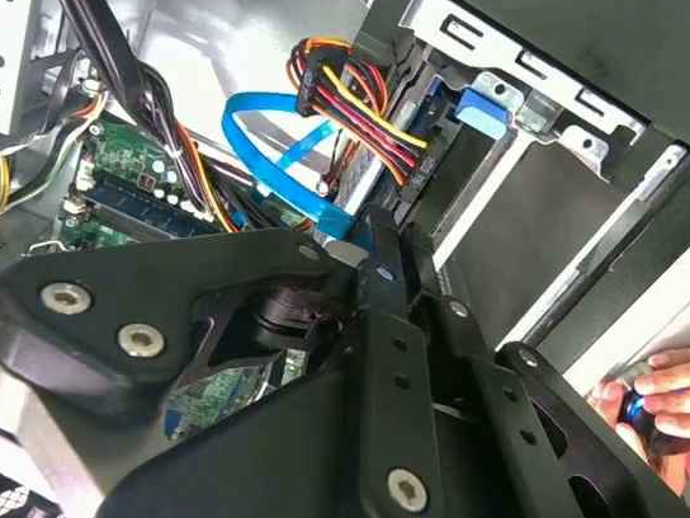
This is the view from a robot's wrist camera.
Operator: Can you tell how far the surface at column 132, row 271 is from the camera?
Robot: The camera is 8.3 cm from the surface at column 132, row 271.
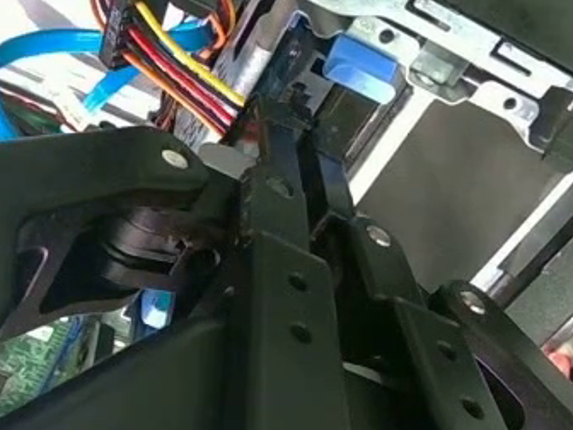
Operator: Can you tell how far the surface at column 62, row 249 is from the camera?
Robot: The camera is 9.6 cm from the surface at column 62, row 249.
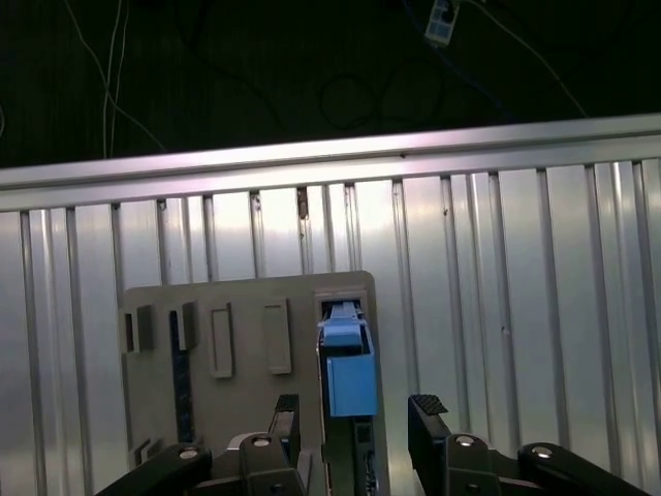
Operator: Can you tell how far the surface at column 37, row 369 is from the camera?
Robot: The camera is 34.4 cm from the surface at column 37, row 369.
